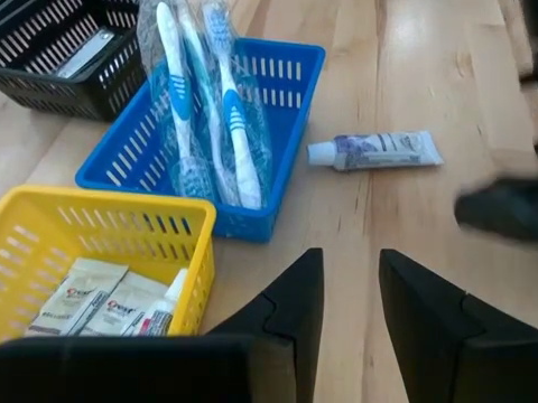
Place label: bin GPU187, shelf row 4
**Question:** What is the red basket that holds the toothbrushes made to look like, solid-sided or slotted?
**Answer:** It's slotted, but blue, not red

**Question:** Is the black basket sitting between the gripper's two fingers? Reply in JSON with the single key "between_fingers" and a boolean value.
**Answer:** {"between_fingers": false}

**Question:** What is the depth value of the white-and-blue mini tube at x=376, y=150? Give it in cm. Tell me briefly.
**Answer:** Looks like 26.0 cm.

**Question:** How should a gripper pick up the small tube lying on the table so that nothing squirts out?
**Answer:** Gently, without squeezing hard

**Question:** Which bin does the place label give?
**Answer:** The label gives bin GPU187.

